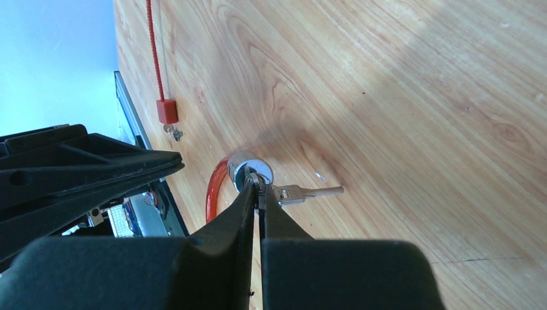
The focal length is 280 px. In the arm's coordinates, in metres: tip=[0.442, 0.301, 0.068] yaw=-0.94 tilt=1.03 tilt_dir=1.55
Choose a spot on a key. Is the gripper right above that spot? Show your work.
Key: pixel (291, 194)
Where the gripper would land: (322, 169)
Error right in the image ≈ 0.003 m
Error up in the image ≈ -0.006 m
Image right, in the arm's axes = (cos(yaw), sin(yaw)) = (cos(-0.94), sin(-0.94)) = (0.590, -0.808)
Image up, in the arm's axes = (-sin(yaw), cos(yaw)) = (0.808, 0.590)
Move = error right × image right + error up × image up = 0.003 × (0.590, -0.808) + (-0.006) × (0.808, 0.590) = (-0.003, -0.006) m
New position = tip + move = (0.442, 0.301) + (-0.003, -0.006) = (0.439, 0.295) m
Length of the move = √((-0.003)² + (-0.006)²) = 0.007 m
Lined up (within 0.02 m)? 0.007 < 0.02, so yes
